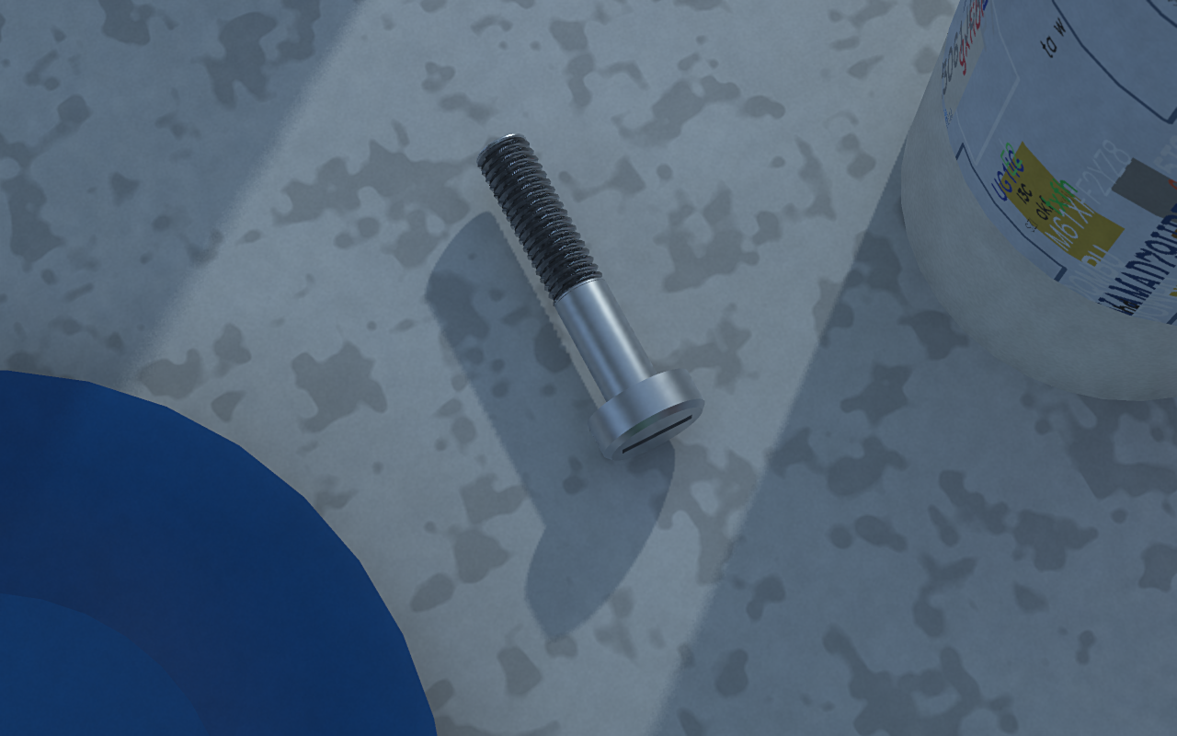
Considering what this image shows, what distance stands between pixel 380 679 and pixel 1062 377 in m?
0.124

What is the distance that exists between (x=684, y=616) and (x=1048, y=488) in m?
0.065

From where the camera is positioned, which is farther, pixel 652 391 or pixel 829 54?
pixel 829 54

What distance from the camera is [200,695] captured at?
0.934 feet

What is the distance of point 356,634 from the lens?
0.278m

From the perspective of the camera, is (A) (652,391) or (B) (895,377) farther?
(B) (895,377)

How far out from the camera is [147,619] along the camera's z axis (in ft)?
0.943

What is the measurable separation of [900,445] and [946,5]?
84 millimetres

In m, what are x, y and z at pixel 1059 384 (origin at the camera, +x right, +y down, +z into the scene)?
(0.080, 0.003, 0.302)

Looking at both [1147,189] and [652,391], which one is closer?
[1147,189]

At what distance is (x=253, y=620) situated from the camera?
0.282 metres

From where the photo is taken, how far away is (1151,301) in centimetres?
25.9

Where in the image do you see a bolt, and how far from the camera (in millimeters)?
[588,310], 294 millimeters

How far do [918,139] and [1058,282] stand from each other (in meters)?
0.043

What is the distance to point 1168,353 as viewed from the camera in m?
0.279

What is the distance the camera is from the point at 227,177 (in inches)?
12.48

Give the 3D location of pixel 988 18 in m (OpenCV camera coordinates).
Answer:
(0.055, -0.048, 0.245)

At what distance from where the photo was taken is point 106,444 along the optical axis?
0.945 feet
